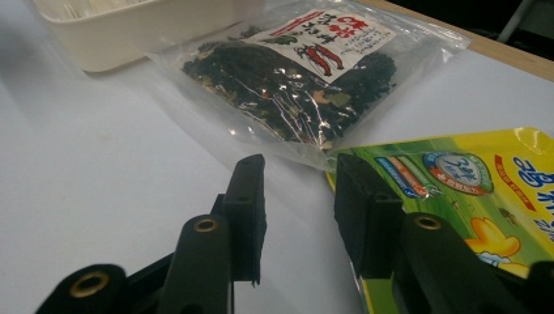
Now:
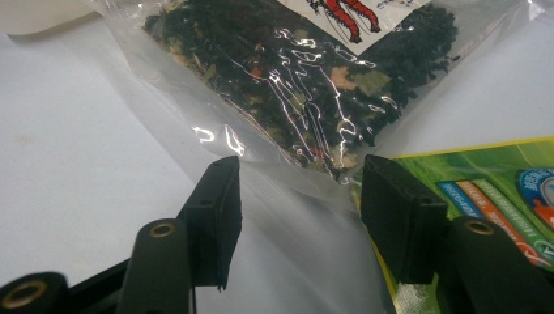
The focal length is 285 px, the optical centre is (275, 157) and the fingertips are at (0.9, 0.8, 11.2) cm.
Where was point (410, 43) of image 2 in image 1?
[363, 76]
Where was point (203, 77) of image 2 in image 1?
[227, 100]
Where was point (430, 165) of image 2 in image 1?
[373, 150]
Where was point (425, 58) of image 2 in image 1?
[373, 84]
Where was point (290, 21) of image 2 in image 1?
[285, 63]
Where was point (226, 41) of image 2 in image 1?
[243, 76]
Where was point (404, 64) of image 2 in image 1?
[360, 88]
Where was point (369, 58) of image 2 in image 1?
[336, 85]
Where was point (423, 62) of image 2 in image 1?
[372, 87]
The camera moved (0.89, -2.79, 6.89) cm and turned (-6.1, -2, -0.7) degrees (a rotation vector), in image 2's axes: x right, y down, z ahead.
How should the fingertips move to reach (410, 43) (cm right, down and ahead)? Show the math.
In image 1: (363, 76)
Lens distortion: small
With the camera's turn undone = (363, 76) rotated by (6.1, 2, 0.7) degrees = (379, 42)
Parallax in x = 379 - 410 = -31 px
Pixels from centre = 379 - 275 = 104 px
Depth = (focal length · move right - pixels from centre · move ahead) / parallax = (285 · 0.89 - 104 · 6.89) / (-31) = (253.65 - 716.56) / (-31) = -462.91 / (-31) = 14.9 cm
Right of the camera = (x - centre x) · depth / focal length = (410 - 275) · 14.9 / 285 = 7.1 cm
Down from the camera = (y - centre y) · depth / focal length = (43 - 157) · 14.9 / 285 = -6.0 cm
From the fingertips = (right, down, depth) - fingertips = (7.1, -6.0, 14.9) - (0.9, 0.8, 11.2) = (6.2, -6.8, 3.7) cm
Between the fingers? no
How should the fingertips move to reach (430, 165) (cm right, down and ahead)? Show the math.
In image 1: (373, 150)
Lens distortion: small
With the camera's turn undone = (373, 150) rotated by (6.1, 2, 0.7) degrees = (385, 120)
Parallax in x = 385 - 430 = -45 px
Pixels from centre = 385 - 275 = 110 px
Depth = (focal length · move right - pixels from centre · move ahead) / parallax = (285 · 0.89 - 110 · 6.89) / (-45) = (253.65 - 757.9) / (-45) = -504.25 / (-45) = 11.2 cm
Right of the camera = (x - centre x) · depth / focal length = (430 - 275) · 11.2 / 285 = 6.1 cm
Down from the camera = (y - centre y) · depth / focal length = (165 - 157) · 11.2 / 285 = 0.3 cm
From the fingertips = (right, down, depth) - fingertips = (6.1, 0.3, 11.2) - (0.9, 0.8, 11.2) = (5.2, -0.5, 0.0) cm
Between the fingers? no
